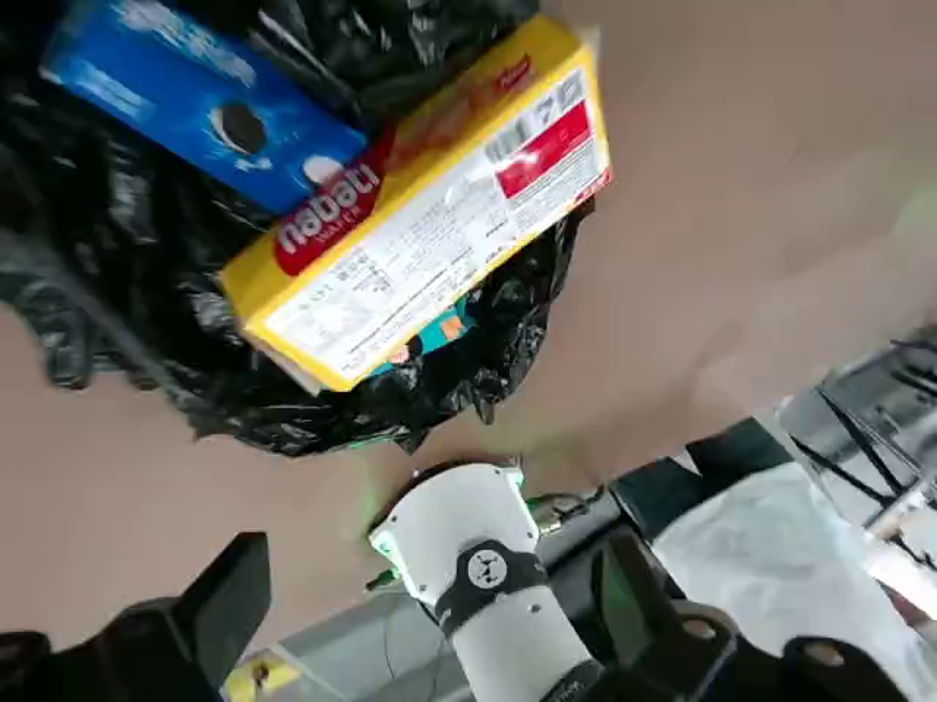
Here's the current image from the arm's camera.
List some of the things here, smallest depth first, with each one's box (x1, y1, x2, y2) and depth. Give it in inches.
1. blue cookie package: [41, 0, 366, 214]; 8.7 in
2. yellow biscuit box: [221, 15, 611, 390]; 10.3 in
3. black plastic bag: [0, 0, 589, 456]; 10.7 in

